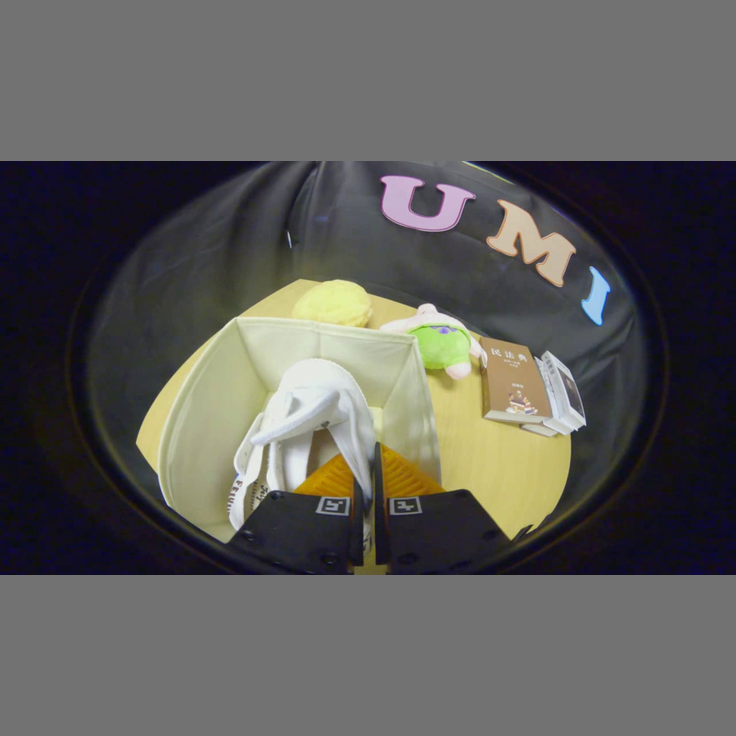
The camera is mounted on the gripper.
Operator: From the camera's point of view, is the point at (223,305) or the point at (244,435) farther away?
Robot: Between the point at (244,435) and the point at (223,305), the one lying at greater depth is the point at (223,305).
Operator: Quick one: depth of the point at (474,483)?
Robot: The estimated depth of the point at (474,483) from the camera is 10 inches.
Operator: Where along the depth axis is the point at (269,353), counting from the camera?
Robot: Measured from the camera, the point at (269,353) is 8 inches away.
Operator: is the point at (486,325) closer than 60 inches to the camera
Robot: Yes
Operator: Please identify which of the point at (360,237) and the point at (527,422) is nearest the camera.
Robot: From the camera's viewpoint, the closer of the point at (360,237) and the point at (527,422) is the point at (527,422).
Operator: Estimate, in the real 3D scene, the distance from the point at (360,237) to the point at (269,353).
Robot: The straight-line distance between the point at (360,237) and the point at (269,353) is 27 inches.
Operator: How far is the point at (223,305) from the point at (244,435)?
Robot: From the point at (223,305) to the point at (244,435) it is 26 inches.
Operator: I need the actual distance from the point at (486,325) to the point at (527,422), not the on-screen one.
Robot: Going straight from the point at (486,325) to the point at (527,422) covers 20 inches.
